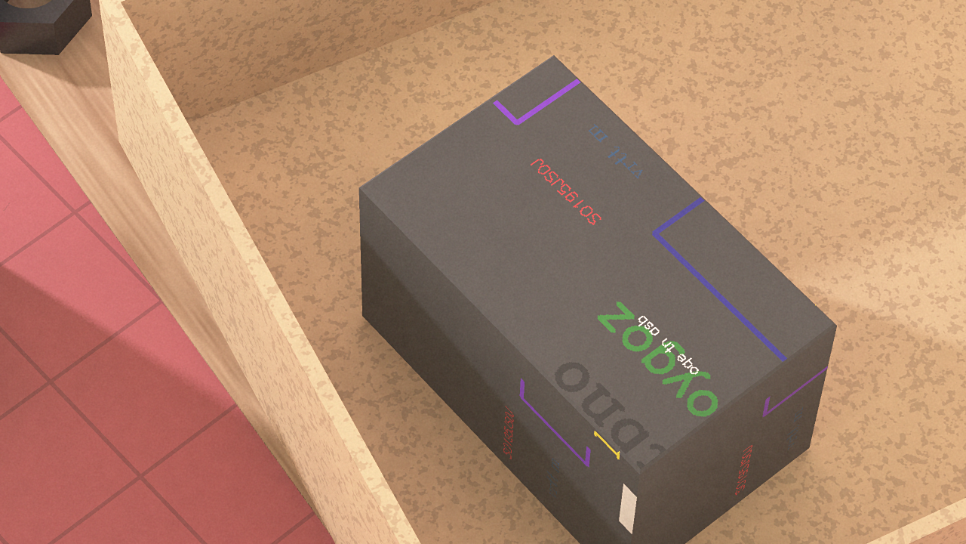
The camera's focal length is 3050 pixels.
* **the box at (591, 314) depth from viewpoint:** 839 mm
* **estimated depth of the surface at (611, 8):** 984 mm
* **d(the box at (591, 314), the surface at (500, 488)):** 77 mm
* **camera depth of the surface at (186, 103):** 949 mm
